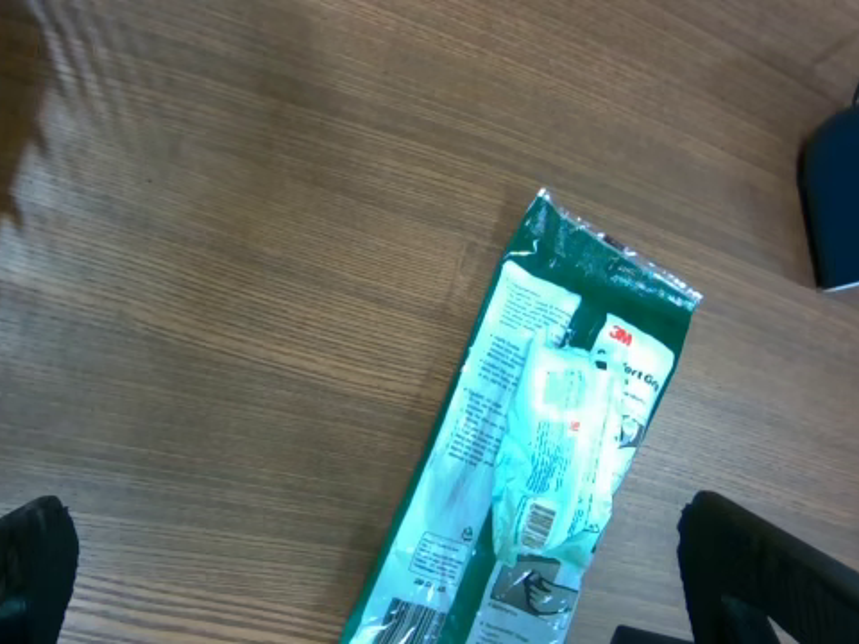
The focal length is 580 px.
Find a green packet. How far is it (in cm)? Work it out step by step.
Location: (586, 312)
Endpoints: (441, 414), (614, 488)
Span in the image = sqrt((614 - 441)^2 + (488 - 414)^2) = 188 px
Actual span: about 10.7 cm
Distance from the camera = focal length * actual span / span in the image = 580 * 10.7 / 188 = 33.0 cm
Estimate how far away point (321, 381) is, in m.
0.311
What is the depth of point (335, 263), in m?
0.313
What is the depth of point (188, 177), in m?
0.293
